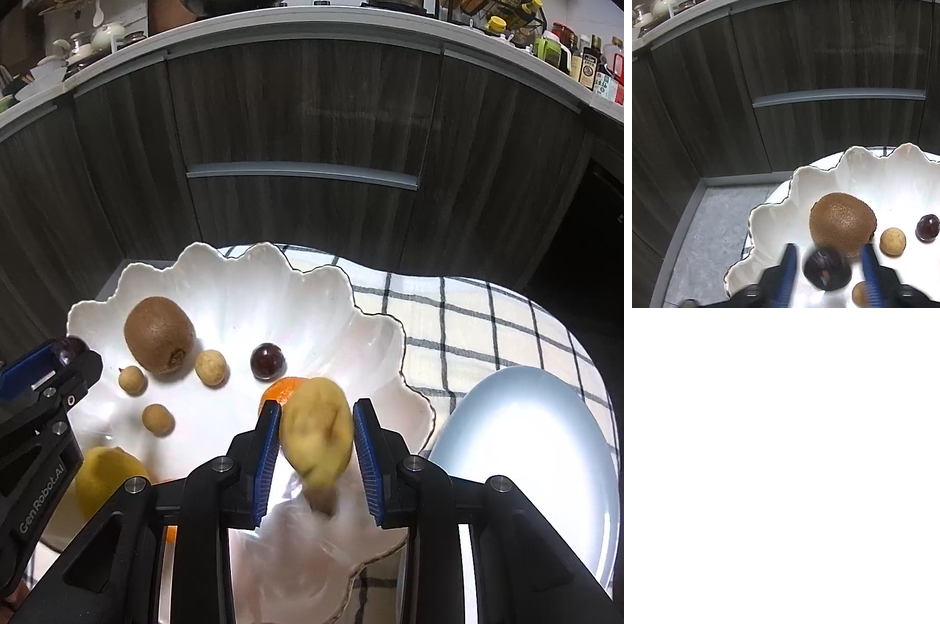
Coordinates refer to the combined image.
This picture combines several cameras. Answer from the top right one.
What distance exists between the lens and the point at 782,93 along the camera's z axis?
72.7 cm

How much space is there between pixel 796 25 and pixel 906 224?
0.603m

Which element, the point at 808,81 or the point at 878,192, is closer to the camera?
the point at 878,192

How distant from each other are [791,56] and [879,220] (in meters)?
0.579

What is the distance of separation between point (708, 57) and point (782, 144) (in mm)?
435

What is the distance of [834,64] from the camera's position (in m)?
0.634

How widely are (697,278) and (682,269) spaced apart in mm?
99

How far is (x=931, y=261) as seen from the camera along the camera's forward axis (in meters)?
0.163

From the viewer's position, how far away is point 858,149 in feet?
0.740

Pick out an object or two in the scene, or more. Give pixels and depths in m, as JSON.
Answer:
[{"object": "dark grape", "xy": [927, 228], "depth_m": 0.175}, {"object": "kiwi", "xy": [842, 224], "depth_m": 0.174}, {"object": "white scalloped bowl", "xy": [921, 180], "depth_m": 0.212}, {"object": "dark purple fruit", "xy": [827, 270], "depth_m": 0.098}]

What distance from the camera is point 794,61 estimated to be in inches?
25.65

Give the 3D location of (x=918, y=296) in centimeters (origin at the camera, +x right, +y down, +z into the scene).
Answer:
(4.5, 4.9, 5.4)

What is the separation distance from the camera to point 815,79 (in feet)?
2.217

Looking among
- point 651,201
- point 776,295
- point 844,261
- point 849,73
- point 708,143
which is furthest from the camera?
point 708,143

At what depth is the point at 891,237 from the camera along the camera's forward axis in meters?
0.176

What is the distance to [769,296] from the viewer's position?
0.071 metres

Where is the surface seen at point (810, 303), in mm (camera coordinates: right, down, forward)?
(17, 130, 160)

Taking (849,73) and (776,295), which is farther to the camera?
(849,73)
